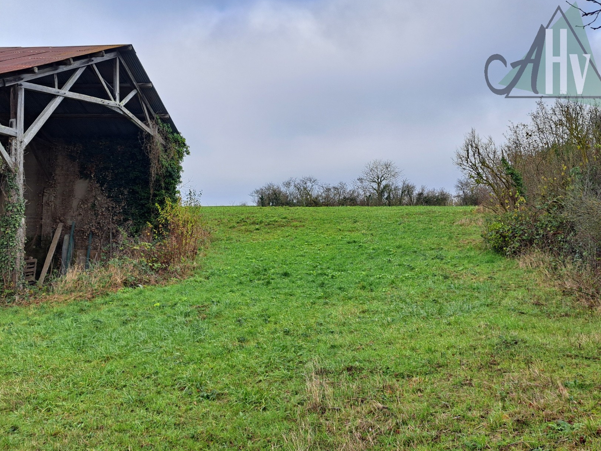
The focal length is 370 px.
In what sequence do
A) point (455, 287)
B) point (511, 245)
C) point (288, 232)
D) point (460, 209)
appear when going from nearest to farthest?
1. point (455, 287)
2. point (511, 245)
3. point (288, 232)
4. point (460, 209)

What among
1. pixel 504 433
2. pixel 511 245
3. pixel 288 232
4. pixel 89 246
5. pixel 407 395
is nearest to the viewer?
pixel 504 433

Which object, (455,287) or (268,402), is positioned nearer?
(268,402)

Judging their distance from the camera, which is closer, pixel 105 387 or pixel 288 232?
pixel 105 387

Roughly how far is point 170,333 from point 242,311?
63.0 inches

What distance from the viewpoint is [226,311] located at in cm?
729

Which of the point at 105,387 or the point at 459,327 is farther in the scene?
the point at 459,327

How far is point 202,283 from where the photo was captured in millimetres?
9715

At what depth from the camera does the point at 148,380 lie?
4471mm

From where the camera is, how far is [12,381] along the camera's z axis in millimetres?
4454

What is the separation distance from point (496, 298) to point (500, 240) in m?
4.56

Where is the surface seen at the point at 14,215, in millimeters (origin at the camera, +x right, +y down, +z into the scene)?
(-6329, -212, 8339)

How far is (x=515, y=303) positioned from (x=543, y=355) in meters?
2.65

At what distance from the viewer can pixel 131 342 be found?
5.67m

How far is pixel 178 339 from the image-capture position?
5792 millimetres

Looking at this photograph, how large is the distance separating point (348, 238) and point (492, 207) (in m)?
5.51

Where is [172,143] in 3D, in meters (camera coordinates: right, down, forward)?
(-4.64, -2.96, 13.57)

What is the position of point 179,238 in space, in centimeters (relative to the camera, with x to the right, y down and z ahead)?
(-394, 43, 1221)

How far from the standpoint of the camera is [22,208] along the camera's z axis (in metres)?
8.47

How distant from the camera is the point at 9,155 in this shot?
849 cm

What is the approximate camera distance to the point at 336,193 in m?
36.9

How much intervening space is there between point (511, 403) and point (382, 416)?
1236mm

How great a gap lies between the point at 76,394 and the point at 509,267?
994 cm
